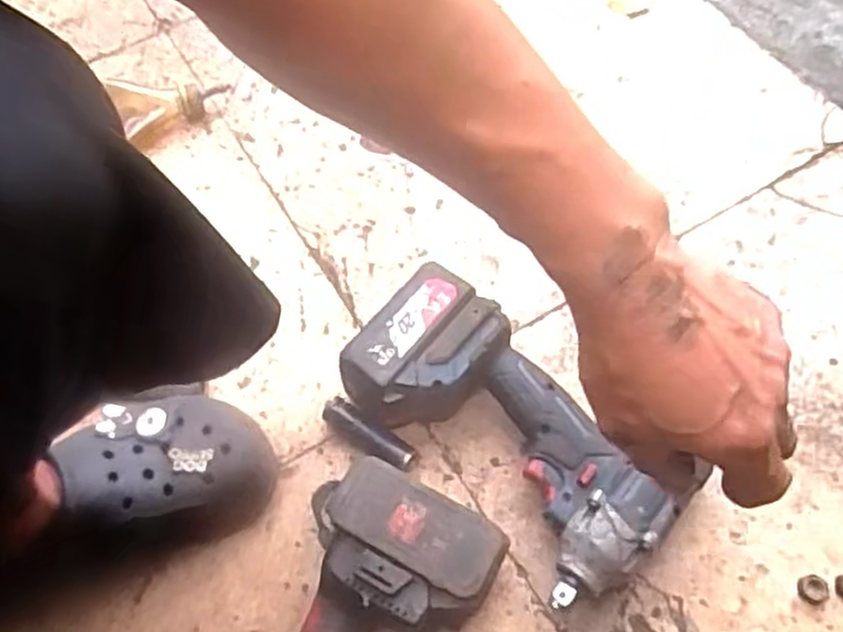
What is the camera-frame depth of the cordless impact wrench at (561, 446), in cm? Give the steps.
Edges: (375, 313), (634, 574)
Real size across the line of sight ≈ 26.0 cm
Size in the image = √((634 - 375)² + (574 - 313)²) = 368 px
Focal length ≈ 750 px
Depth = focal length × real size / size in the image = 750 × 26.0 / 368 = 53.0 cm
